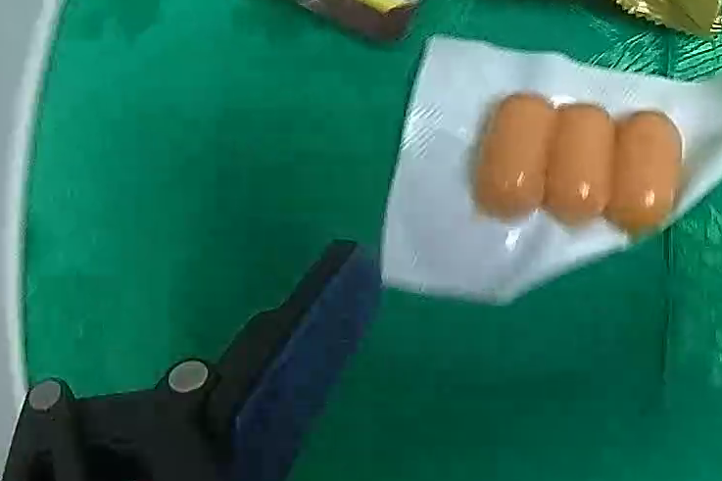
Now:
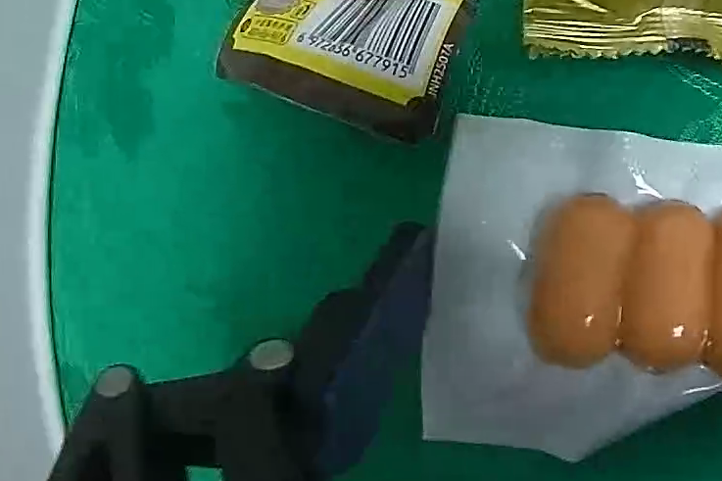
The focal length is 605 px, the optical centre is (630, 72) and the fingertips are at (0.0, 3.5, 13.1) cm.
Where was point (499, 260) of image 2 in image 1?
[453, 137]
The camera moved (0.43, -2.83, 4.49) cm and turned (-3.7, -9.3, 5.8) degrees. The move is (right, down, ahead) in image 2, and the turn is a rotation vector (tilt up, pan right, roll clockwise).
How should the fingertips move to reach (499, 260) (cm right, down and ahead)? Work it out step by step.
In image 1: (453, 137)
Lens distortion: small
With the camera's turn undone = (453, 137) rotated by (3.7, 9.3, -5.8) degrees = (561, 108)
Shift in y = 108 − 260 = -152 px
Pixels from centre = 108 − 72 = 36 px
Depth = (focal length × move down − pixels from centre × move ahead) / shift = (605 × (-2.83) − 36 × 4.49) / (-152) = (-1712.15 − 161.64) / (-152) = -1873.79 / (-152) = 12.3 cm
Right of the camera ≈ -2.8 cm
Down from the camera ≈ 4.0 cm
Offset = (right, down, depth) − fingertips = (-2.8, 4.0, 12.3) − (0.0, 3.5, 13.1) = (-2.8, 0.5, -0.8) cm
If I closed now, would that point be between the fingertips? maybe
